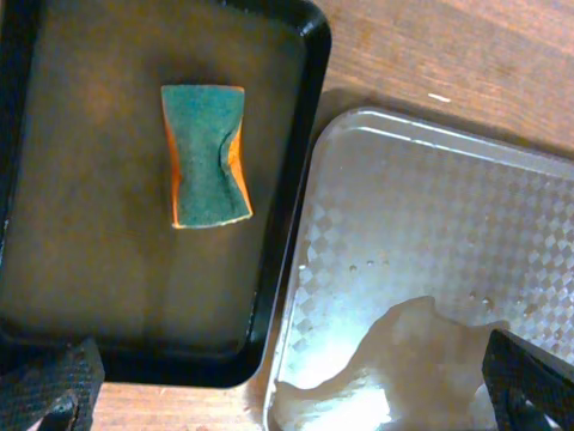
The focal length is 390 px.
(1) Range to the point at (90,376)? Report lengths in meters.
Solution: Looking through the camera, the point at (90,376) is about 0.092 meters away.
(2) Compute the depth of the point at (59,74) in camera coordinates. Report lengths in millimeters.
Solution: The camera is separated from the point at (59,74) by 256 millimeters.
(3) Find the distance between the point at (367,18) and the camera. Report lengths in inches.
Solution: The depth of the point at (367,18) is 12.3 inches.
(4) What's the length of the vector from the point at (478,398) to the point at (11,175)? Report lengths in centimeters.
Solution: The 3D distance between the point at (478,398) and the point at (11,175) comes to 46.0 centimeters.
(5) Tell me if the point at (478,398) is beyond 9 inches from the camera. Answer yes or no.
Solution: Yes.
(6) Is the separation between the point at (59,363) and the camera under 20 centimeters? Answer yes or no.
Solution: Yes.
